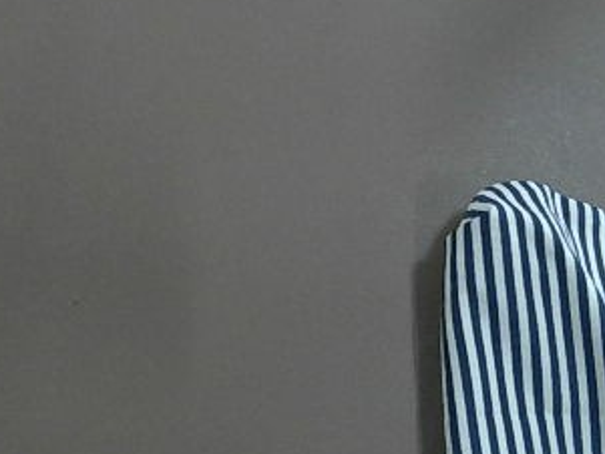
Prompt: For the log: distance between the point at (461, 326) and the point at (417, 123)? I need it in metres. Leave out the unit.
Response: 0.076

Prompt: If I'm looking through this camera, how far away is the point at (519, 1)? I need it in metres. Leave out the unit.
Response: 0.366

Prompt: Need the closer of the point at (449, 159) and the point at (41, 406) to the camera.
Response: point at (41, 406)

